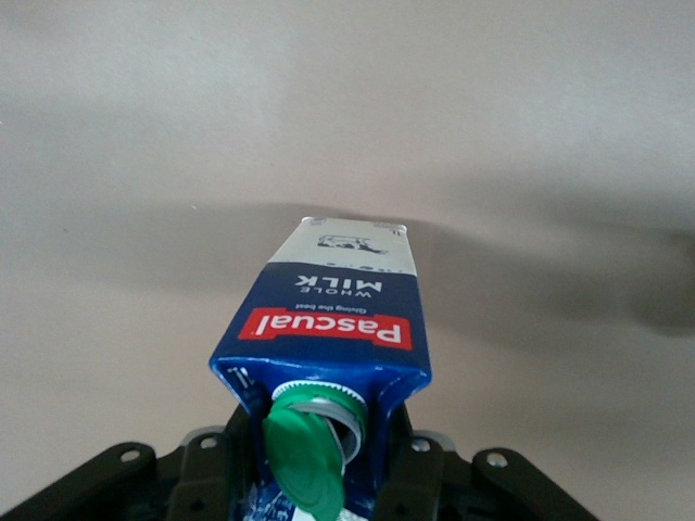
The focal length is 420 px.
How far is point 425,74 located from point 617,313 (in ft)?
0.90

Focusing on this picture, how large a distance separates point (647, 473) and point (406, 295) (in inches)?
17.36

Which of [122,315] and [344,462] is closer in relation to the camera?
[344,462]

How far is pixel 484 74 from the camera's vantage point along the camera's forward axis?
1.072ft

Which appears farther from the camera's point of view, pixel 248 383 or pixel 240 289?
pixel 240 289

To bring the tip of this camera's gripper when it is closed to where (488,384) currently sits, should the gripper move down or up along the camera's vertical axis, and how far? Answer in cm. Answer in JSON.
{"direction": "down", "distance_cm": 5.5}

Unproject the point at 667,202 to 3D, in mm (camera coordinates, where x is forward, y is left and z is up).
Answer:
(348, -264, 52)

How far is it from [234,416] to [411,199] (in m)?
0.27

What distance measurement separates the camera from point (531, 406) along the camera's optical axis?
41.7 cm

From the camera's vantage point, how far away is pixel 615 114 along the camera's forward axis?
330mm

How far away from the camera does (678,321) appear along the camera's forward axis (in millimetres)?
380

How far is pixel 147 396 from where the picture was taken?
1.447 ft

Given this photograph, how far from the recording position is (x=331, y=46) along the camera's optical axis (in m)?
0.33

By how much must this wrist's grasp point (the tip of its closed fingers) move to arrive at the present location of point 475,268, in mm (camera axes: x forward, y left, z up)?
(212, -121, 59)

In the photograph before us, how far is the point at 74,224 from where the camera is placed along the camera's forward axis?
38.5 centimetres

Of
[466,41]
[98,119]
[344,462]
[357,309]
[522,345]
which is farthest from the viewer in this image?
[522,345]

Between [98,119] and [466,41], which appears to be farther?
[98,119]

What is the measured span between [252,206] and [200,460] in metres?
0.29

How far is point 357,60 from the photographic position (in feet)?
1.08

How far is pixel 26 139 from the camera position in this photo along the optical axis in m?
0.36

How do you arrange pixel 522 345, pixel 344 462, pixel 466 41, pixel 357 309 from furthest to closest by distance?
pixel 522 345
pixel 466 41
pixel 357 309
pixel 344 462

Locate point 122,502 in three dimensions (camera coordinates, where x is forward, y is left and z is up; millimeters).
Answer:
(101, 55, -57)

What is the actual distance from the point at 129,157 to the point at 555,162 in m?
0.36

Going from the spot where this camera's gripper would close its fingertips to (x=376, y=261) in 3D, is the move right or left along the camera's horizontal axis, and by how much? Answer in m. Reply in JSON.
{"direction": "right", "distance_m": 0.023}

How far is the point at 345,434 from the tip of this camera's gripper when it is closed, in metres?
0.04

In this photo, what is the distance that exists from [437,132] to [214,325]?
10.65 inches

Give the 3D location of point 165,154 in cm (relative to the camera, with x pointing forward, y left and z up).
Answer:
(36.0, 15.9, 9.5)
